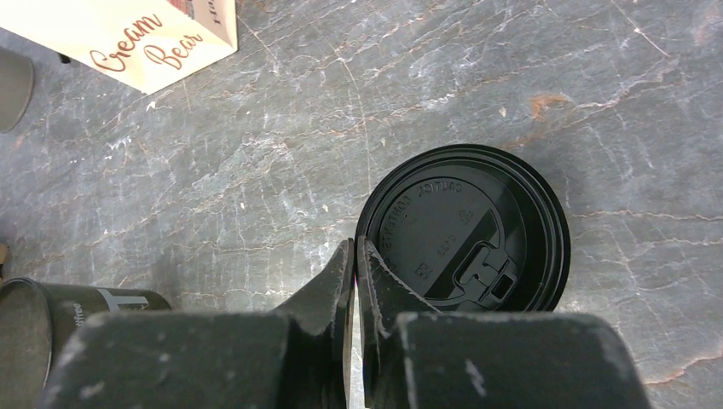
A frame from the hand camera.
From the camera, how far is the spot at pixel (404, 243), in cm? 15.6 centimetres.
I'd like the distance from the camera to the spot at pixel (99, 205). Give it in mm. 358 millimetres.
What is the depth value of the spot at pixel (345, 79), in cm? 25.6 centimetres.
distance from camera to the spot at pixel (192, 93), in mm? 324 millimetres.
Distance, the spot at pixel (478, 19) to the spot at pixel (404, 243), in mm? 154 millimetres.
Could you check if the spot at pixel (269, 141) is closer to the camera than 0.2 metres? Nope.
